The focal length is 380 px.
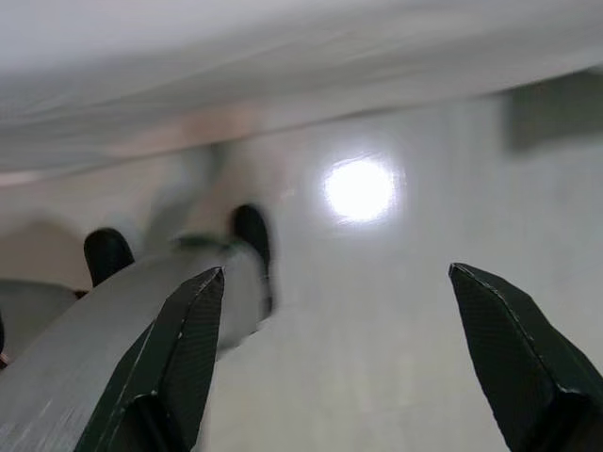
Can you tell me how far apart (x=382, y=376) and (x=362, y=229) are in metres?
0.26

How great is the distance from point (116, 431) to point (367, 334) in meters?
0.61

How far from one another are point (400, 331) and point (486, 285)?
57.3cm

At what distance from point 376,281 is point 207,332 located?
542mm

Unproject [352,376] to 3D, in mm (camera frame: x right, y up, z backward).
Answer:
(86, -263, -641)

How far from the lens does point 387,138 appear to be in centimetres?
58.8

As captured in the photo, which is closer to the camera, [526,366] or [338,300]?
[526,366]

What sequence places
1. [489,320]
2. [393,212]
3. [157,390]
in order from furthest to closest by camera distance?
[393,212]
[489,320]
[157,390]

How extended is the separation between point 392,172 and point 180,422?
1.831 feet

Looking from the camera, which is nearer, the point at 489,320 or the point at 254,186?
the point at 489,320

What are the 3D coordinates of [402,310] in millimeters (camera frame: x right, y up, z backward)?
(165, -147, -621)

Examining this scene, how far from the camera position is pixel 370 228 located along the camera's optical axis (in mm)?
605

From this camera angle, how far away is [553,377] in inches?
2.66

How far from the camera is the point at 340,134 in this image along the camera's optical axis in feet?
1.93

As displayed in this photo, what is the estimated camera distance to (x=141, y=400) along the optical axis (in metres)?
0.07

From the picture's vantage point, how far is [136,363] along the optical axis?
0.237 feet

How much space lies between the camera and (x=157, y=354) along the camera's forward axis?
74 millimetres

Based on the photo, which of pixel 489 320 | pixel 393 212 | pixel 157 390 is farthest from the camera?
pixel 393 212

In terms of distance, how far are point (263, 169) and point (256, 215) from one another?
7.2 cm

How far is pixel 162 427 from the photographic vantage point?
0.230 ft

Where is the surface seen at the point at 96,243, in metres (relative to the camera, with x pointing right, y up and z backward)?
(-0.329, -0.037, -0.608)

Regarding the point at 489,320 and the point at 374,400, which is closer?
the point at 489,320

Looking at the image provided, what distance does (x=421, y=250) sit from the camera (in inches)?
24.00
